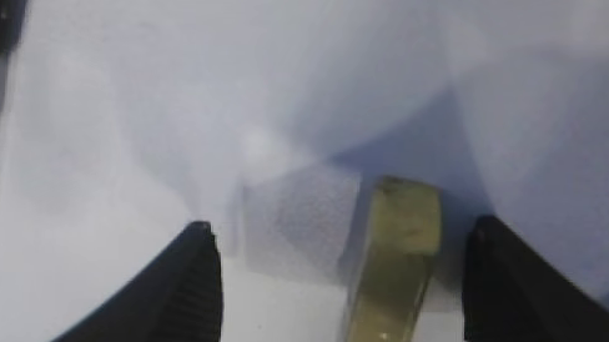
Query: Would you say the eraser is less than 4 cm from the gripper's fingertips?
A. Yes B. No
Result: A
